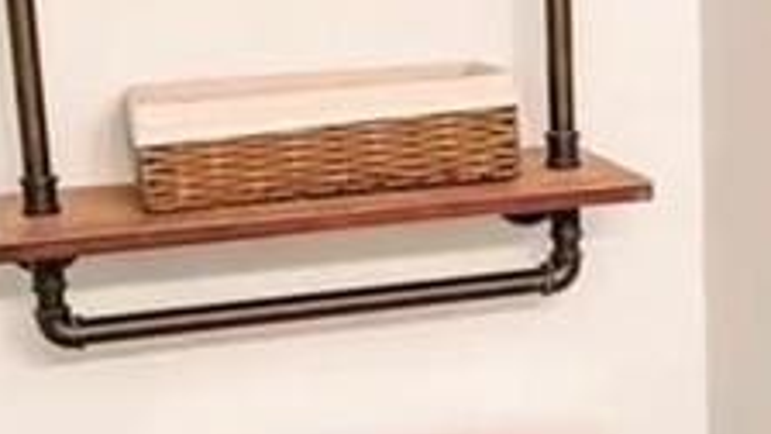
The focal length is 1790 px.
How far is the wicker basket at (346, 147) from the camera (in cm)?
172.1
